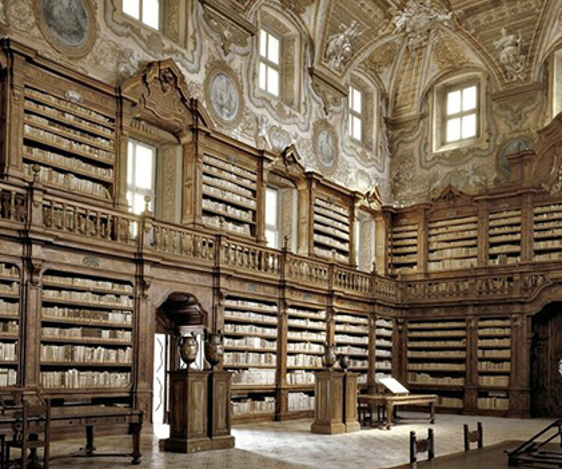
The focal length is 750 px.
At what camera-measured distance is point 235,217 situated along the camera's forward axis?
15.4 meters

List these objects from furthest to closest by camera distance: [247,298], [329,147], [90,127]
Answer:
[329,147], [247,298], [90,127]

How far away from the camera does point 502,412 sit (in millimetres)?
17383

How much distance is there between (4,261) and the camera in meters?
10.3

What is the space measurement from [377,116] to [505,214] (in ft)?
15.6

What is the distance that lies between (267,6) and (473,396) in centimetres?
1025

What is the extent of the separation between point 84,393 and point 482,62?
45.2 ft

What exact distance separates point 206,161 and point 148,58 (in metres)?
2.26

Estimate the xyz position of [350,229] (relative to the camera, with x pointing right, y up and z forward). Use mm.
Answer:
(1773, 138, 19206)

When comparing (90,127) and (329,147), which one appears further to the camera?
(329,147)

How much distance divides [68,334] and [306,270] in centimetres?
619

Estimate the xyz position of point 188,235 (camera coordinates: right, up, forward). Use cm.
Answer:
(-161, -1, 1345)

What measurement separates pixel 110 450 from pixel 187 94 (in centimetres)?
698

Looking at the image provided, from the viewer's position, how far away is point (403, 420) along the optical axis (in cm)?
1552

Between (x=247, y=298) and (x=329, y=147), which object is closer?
(x=247, y=298)

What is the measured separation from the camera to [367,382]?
18097 mm

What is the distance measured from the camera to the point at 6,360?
10.3 metres

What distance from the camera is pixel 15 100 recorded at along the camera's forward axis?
1120 cm

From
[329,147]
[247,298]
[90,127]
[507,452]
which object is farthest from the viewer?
[329,147]

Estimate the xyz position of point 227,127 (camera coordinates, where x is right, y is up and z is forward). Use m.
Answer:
(-1.08, 2.18, 15.40)

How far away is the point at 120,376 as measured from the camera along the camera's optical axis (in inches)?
469

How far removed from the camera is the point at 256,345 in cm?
1496

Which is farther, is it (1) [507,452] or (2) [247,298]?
(2) [247,298]
